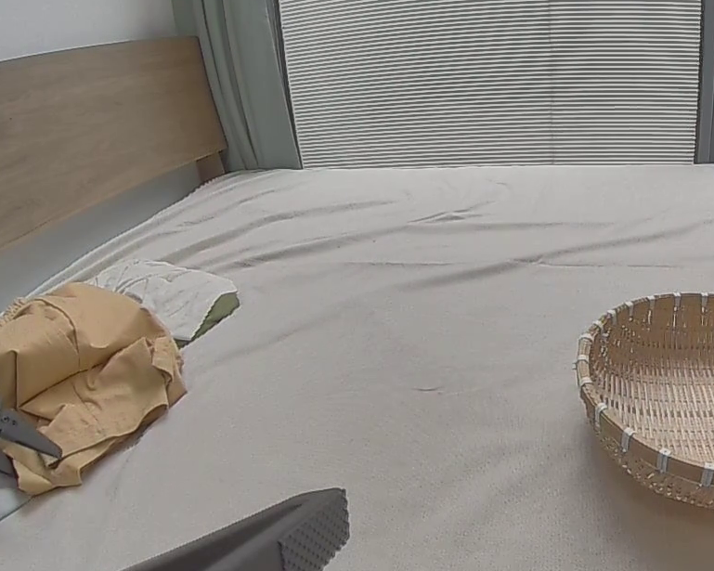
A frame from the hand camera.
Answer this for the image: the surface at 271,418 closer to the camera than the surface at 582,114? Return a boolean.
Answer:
True
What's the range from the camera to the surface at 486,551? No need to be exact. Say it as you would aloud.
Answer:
Thirty-four centimetres
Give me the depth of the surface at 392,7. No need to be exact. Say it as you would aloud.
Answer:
One hundred forty centimetres
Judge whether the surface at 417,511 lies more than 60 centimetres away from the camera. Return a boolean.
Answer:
False
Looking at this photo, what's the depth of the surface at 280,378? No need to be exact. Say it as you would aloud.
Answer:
Sixty-three centimetres
